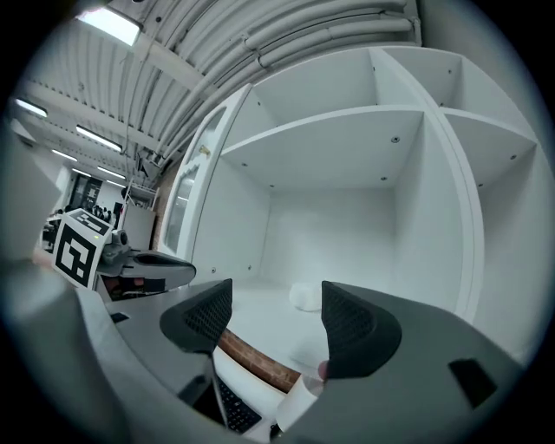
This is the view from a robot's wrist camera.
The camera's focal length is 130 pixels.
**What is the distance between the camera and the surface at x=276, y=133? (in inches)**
8.1

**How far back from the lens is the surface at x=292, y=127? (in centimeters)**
18.7

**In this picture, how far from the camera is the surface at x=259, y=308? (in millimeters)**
216

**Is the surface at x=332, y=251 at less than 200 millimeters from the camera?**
no

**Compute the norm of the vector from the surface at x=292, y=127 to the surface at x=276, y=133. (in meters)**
0.033

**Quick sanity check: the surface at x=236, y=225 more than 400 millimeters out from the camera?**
no

